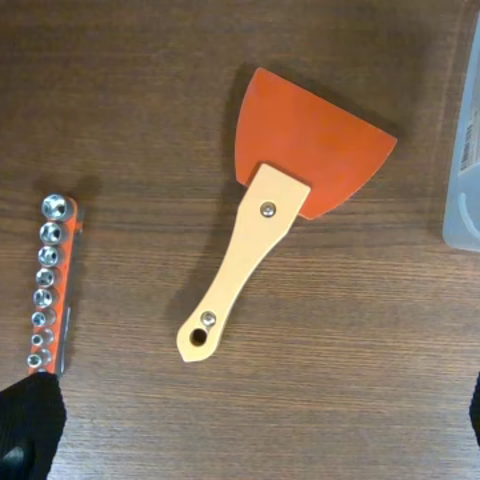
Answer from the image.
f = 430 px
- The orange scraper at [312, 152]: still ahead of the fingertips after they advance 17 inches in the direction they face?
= no
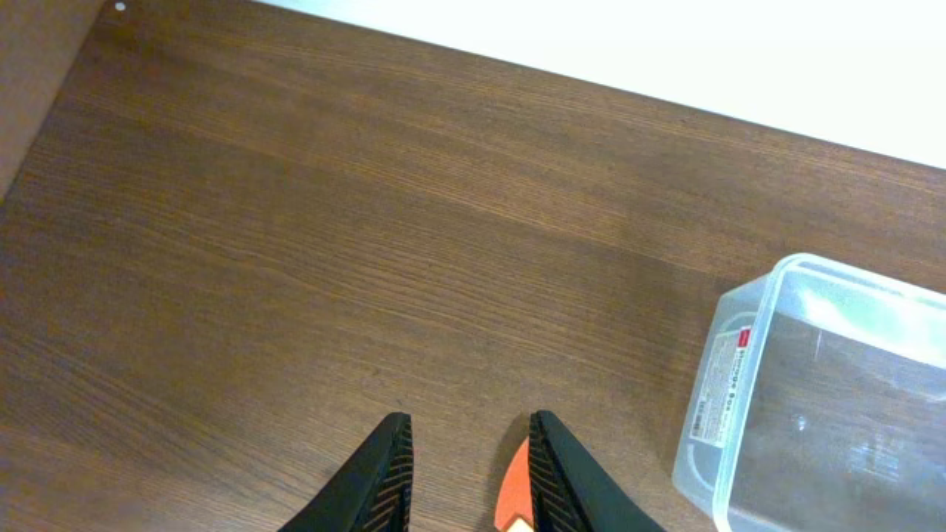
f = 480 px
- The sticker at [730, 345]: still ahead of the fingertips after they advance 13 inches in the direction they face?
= no
